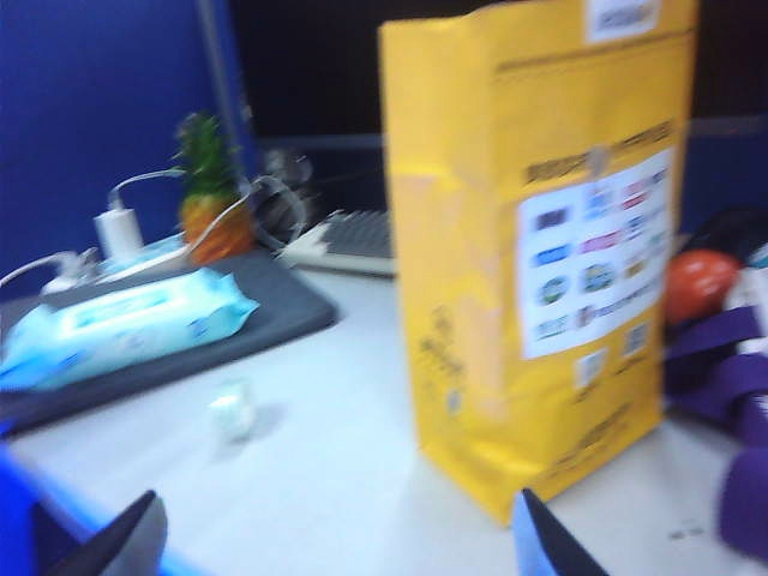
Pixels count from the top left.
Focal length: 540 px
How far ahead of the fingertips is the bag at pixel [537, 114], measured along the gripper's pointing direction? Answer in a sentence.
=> Moving straight along its axis, the tool tip reaches the level of the bag at pixel [537, 114] after 18 cm.
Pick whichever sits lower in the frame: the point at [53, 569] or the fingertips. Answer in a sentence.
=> In the frame, the point at [53, 569] appears lower than the fingertips.
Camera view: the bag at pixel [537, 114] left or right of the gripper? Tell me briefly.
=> The bag at pixel [537, 114] lies to the gripper's right.
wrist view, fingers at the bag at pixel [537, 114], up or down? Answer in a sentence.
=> In the wrist camera frame, the gripper points at the bag at pixel [537, 114] by going up.
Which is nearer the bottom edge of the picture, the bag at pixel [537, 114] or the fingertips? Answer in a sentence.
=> The fingertips are closer to the bottom edge than the bag at pixel [537, 114].
